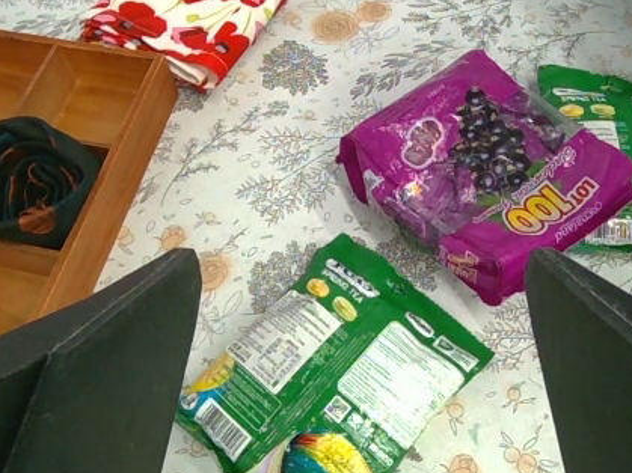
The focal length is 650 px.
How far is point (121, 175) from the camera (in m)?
0.46
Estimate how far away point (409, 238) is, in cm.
42.6
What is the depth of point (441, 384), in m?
0.39
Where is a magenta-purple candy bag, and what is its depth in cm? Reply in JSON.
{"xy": [493, 181], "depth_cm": 43.2}
